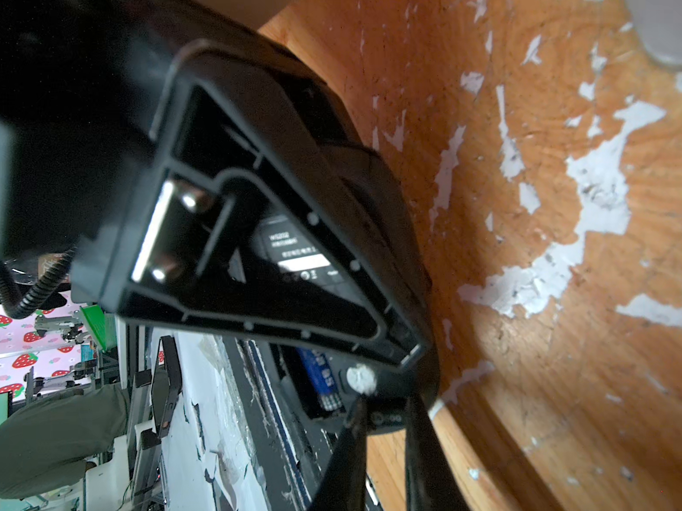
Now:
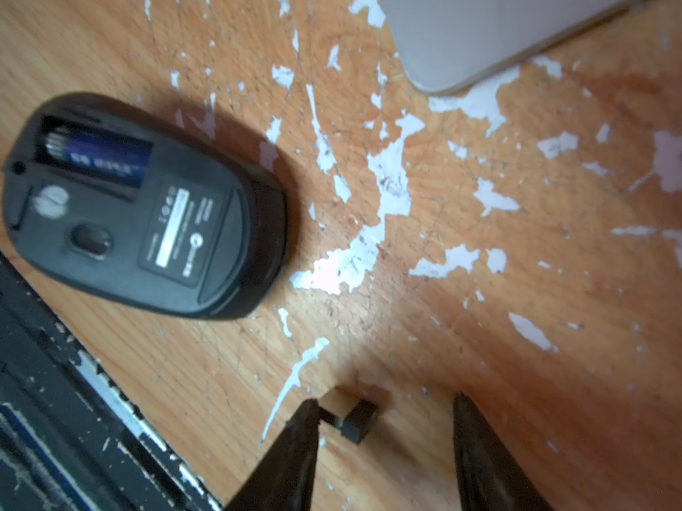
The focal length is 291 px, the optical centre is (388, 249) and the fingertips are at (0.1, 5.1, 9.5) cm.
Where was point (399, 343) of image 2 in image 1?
[590, 398]
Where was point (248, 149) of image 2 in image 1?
[430, 158]
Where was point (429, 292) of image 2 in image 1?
[649, 343]
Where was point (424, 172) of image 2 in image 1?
[658, 177]
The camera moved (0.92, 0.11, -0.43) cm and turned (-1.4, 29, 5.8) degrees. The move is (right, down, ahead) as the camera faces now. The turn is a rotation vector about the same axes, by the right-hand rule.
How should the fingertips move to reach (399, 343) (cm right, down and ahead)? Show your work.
Same point in image 1: (590, 398)
Lens distortion: small
Without the rotation = (590, 398) rotated by (1.4, -29, -5.8) degrees = (427, 353)
Parallax in x = 427 − 399 = 28 px
Pixels from centre = 427 − 388 = 39 px
Depth = (focal length × move right − pixels from centre × move ahead) ÷ parallax = (291 × 0.92 − 39 × (-0.43)) ÷ 28 = (267.72 − (-16.77)) ÷ 28 = 284.49 ÷ 28 = 10.2 cm
Right of the camera ≈ 0.4 cm
Down from the camera ≈ 3.1 cm
From the fingertips = (right, down, depth) − fingertips = (0.4, 3.1, 10.2) − (0.1, 5.1, 9.5) = (0.3, -2.0, 0.7) cm
Between the fingers? maybe
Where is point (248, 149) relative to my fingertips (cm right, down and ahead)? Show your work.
Same point in image 1: (430, 158)
Lens distortion: small
Without the rotation = (430, 158) rotated by (1.4, -29, -5.8) degrees = (266, 147)
Parallax in x = 266 − 248 = 18 px
Pixels from centre = 266 − 388 = -122 px
Depth = (focal length × move right − pixels from centre × move ahead) ÷ parallax = (291 × 0.92 − (-122) × (-0.43)) ÷ 18 = (267.72 − 52.46) ÷ 18 = 215.26 ÷ 18 = 12.0 cm
Right of the camera ≈ -5.7 cm
Down from the camera ≈ -3.8 cm
From the fingertips = (right, down, depth) − fingertips = (-5.7, -3.8, 12.0) − (0.1, 5.1, 9.5) = (-5.8, -8.9, 2.5) cm
Between the fingers? no
